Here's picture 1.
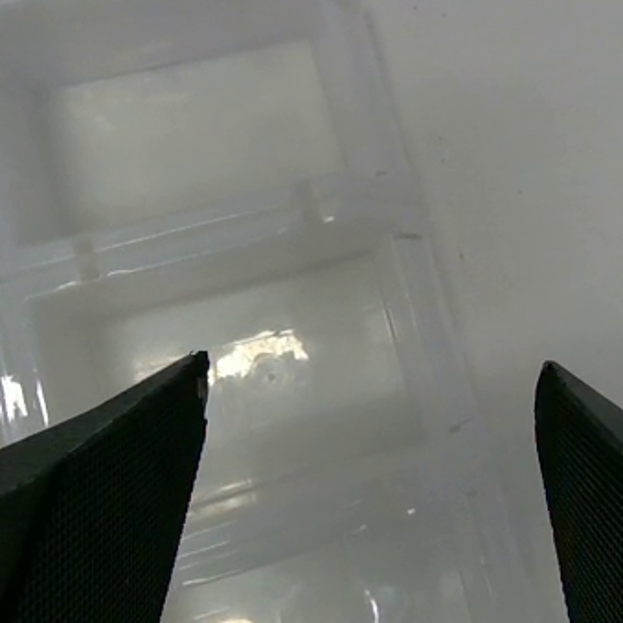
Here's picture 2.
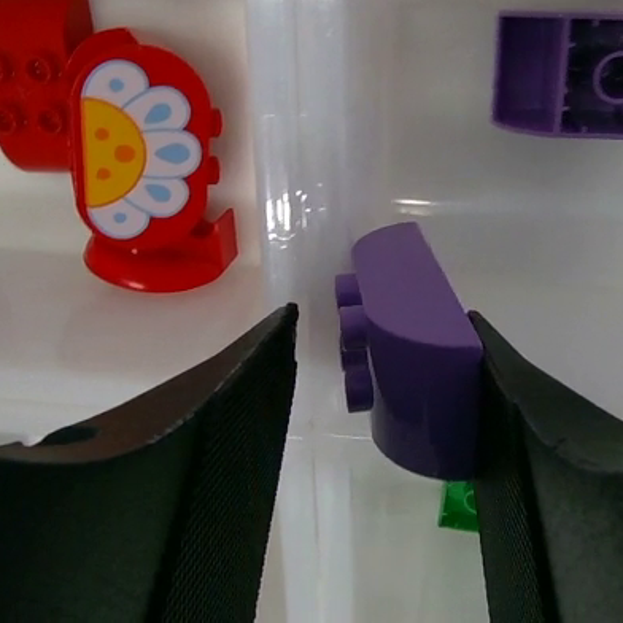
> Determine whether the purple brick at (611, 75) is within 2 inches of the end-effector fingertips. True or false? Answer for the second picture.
False.
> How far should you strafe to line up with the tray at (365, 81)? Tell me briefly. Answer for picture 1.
It comes to 0.5 inches left.
